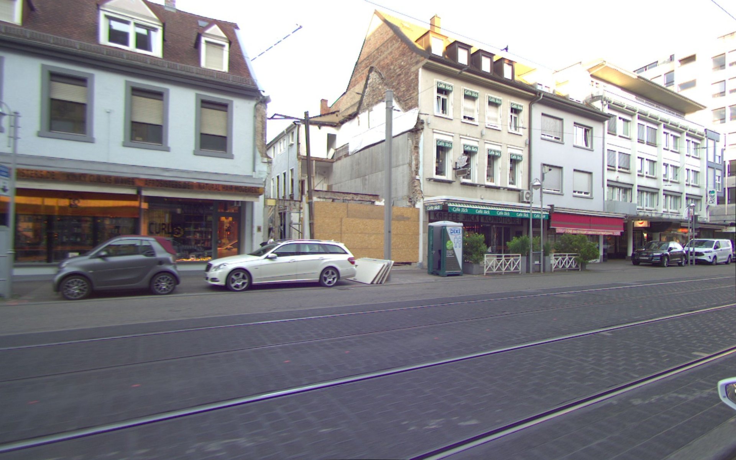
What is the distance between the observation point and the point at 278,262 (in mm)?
11571

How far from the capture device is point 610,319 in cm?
676

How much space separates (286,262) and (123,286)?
4273 millimetres

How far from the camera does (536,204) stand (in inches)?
876

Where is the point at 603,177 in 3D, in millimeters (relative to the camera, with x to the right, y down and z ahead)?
(17865, -4080, 29020)

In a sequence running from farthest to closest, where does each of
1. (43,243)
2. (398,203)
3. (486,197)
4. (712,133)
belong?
(712,133) → (486,197) → (398,203) → (43,243)

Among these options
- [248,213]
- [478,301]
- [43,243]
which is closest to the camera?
[478,301]

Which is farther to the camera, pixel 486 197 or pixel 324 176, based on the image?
pixel 324 176

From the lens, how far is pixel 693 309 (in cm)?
771

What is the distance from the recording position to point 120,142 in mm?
13195

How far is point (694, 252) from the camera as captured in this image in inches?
1137

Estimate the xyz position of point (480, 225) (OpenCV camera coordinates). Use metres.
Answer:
(7.84, -0.47, 26.96)

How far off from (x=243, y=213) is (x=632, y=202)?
32250 millimetres

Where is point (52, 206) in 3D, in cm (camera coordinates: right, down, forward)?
(-1029, -83, 1221)

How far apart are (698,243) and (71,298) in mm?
38519

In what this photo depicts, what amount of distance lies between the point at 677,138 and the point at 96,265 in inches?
1805

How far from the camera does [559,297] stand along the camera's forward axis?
29.8ft

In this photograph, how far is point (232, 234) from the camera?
17.2 metres

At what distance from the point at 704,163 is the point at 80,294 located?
51.3 metres

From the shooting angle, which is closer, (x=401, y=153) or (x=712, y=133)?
(x=401, y=153)

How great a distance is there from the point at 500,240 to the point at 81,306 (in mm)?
21952

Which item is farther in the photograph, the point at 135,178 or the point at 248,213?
the point at 248,213

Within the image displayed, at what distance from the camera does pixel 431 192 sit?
66.7 feet
